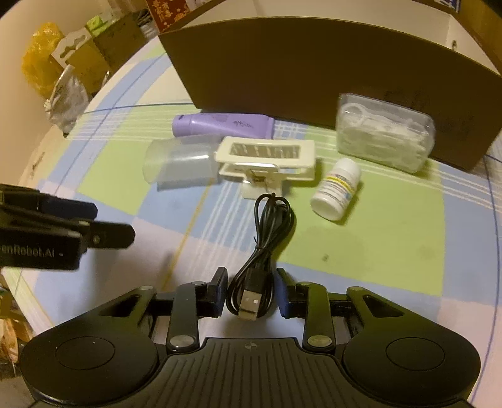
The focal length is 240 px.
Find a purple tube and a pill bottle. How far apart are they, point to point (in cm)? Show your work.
Purple tube: at (241, 125), depth ≈ 23.2 cm
Pill bottle: at (337, 189), depth ≈ 16.4 cm
Difference across the image ≈ 10.5 cm
Depth difference = 23.2 − 16.4 = 6.8 cm
Total distance = √(difference across the image² + depth difference²) = √(10.5² + 6.8²) = 12.5 cm
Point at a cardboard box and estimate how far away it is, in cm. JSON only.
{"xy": [279, 58], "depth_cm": 16.6}
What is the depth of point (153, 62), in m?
0.403
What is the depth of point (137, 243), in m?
0.213
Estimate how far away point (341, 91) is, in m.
0.171
